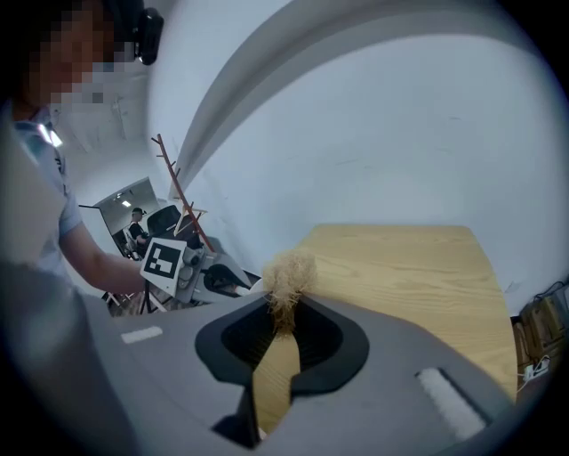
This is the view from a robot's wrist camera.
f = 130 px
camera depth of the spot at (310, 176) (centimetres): 52
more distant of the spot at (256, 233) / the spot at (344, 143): spot at (256, 233)
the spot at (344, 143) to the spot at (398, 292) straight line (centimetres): 44
